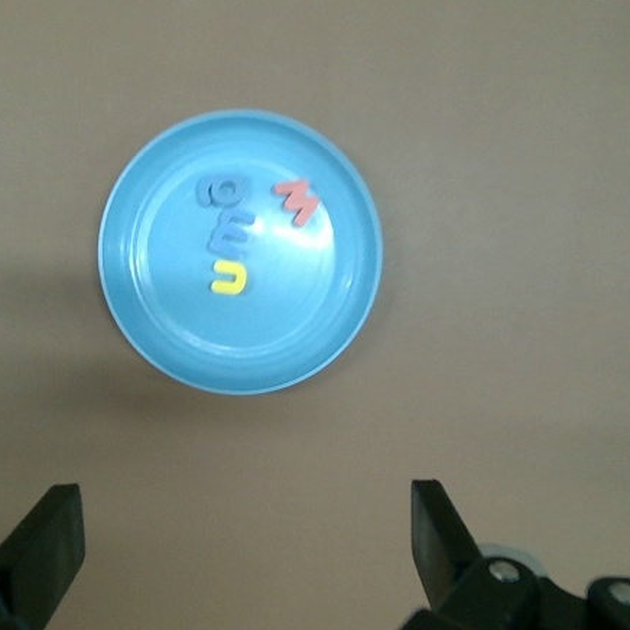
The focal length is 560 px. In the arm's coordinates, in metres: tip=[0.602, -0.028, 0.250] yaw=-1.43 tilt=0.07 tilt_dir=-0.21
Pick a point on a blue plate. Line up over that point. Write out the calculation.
Blue plate: pixel (242, 233)
Where the gripper would land: (258, 352)
Gap right in the image ≈ -0.011 m
Gap up in the image ≈ 0.086 m
Image right, in the arm's axes = (cos(yaw), sin(yaw)) = (cos(-1.43), sin(-1.43)) = (0.140, -0.990)
Image up, in the arm's axes = (-sin(yaw), cos(yaw)) = (0.990, 0.140)
Move = gap right × image right + gap up × image up = -0.011 × (0.140, -0.990) + 0.086 × (0.990, 0.140) = (0.084, 0.023) m
Goal = tip + move = (0.602, -0.028) + (0.084, 0.023) = (0.686, -0.005) m
Length of the move = √(0.084² + 0.023²) = 0.087 m
Lined up before the move (within 0.02 m)? 0.087 ≥ 0.02, so no
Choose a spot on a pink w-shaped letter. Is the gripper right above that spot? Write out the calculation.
Pink w-shaped letter: pixel (299, 203)
Where the gripper would land: (258, 352)
Gap right in the image ≈ 0.031 m
Gap up in the image ≈ 0.108 m
Image right, in the arm's axes = (cos(yaw), sin(yaw)) = (cos(-1.43), sin(-1.43)) = (0.140, -0.990)
Image up, in the arm's axes = (-sin(yaw), cos(yaw)) = (0.990, 0.140)
Move = gap right × image right + gap up × image up = 0.031 × (0.140, -0.990) + 0.108 × (0.990, 0.140) = (0.111, -0.016) m
Goal = tip + move = (0.602, -0.028) + (0.111, -0.016) = (0.713, -0.044) m
Length of the move = √(0.111² + (-0.016)²) = 0.112 m
Lined up (within 0.02 m)? 0.112 ≥ 0.02, so no
